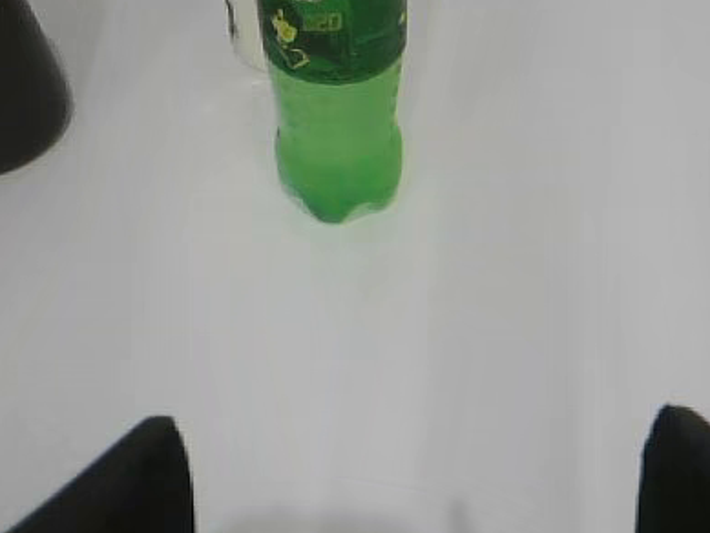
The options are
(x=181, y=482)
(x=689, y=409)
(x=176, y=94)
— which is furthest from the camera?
(x=176, y=94)

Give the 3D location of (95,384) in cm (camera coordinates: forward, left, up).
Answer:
(38.8, 10.9, -5.0)

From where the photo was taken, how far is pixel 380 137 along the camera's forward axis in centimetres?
40.7

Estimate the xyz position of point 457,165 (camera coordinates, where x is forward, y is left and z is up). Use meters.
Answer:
(0.450, -0.052, 0.051)

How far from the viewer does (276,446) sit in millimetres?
369

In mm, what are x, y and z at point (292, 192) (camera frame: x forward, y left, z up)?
(429, 29, 35)

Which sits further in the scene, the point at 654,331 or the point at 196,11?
the point at 196,11

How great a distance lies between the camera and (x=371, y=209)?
17.04 inches

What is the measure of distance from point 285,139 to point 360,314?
8.5 cm

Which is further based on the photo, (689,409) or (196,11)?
(196,11)

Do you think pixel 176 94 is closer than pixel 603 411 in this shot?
No

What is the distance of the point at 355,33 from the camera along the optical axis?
13.67 inches

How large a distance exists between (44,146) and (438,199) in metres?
0.194

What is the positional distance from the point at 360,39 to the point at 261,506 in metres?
0.186

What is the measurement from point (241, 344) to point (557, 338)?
13.9 centimetres

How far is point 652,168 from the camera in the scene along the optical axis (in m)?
0.445

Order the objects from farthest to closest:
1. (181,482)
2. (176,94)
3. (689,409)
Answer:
1. (176,94)
2. (689,409)
3. (181,482)

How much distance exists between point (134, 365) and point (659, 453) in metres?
0.315

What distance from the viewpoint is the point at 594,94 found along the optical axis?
1.560 feet

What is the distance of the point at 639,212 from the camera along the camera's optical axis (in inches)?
16.91

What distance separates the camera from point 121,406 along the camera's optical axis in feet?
1.253

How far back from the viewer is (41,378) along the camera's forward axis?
39.1 cm

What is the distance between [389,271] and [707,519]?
32.3 cm
